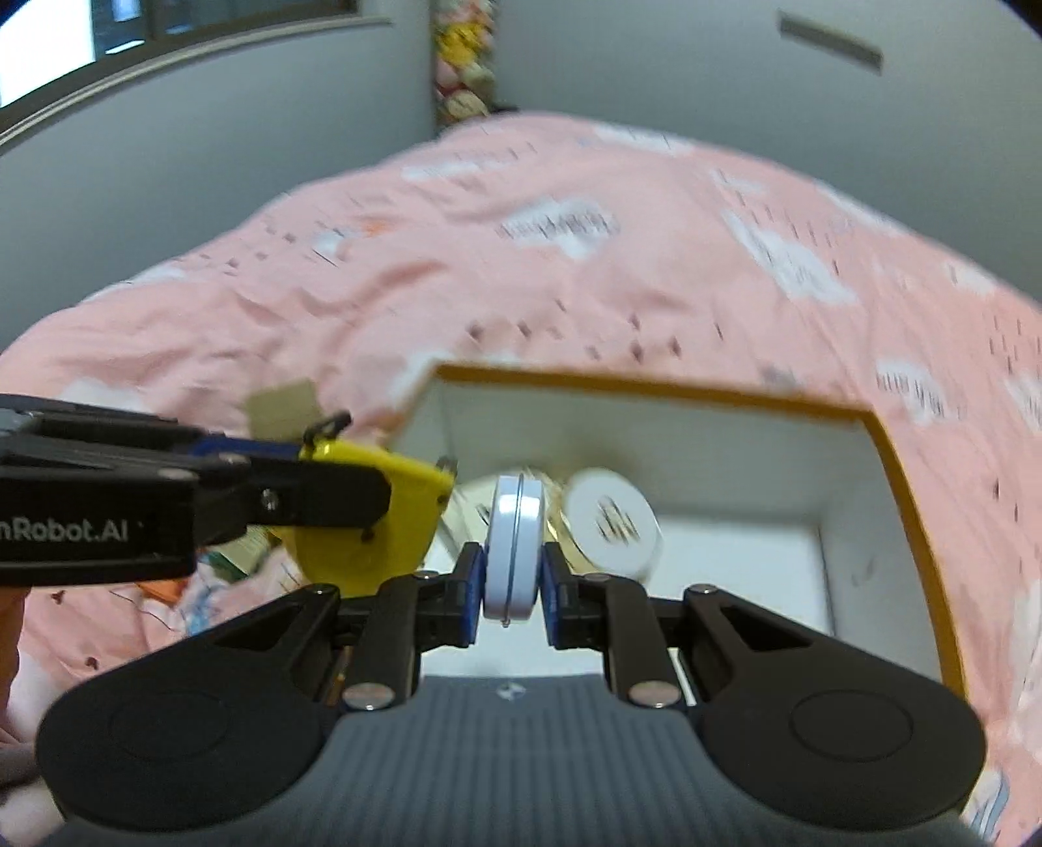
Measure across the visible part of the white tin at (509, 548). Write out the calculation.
True size ≈ 1.5 cm
Endpoints: (484, 545), (542, 552)
Size in the image = sqrt((542 - 484)^2 + (552 - 545)^2) = 58 px
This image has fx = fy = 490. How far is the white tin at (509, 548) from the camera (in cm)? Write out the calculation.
Distance from the camera = focal length * true size / size in the image = 490 * 1.5 / 58 = 12.7 cm
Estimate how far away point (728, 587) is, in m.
0.294
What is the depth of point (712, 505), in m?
0.332
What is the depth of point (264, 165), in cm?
127.5
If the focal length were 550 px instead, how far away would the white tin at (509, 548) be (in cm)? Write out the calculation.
Distance from the camera = focal length * true size / size in the image = 550 * 1.5 / 58 = 14.2 cm
